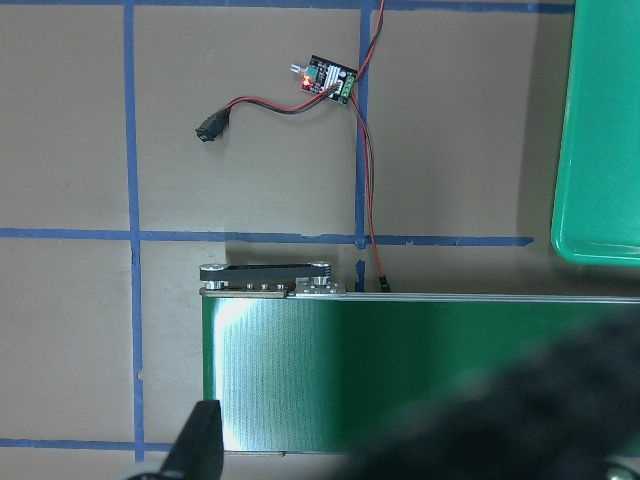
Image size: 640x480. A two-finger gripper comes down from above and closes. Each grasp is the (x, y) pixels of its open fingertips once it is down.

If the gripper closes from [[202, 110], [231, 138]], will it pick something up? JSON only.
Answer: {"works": true}

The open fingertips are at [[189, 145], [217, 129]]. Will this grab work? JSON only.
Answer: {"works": false, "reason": "finger_hits_object"}

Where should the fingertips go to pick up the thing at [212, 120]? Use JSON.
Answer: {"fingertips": [[200, 113], [230, 138]]}

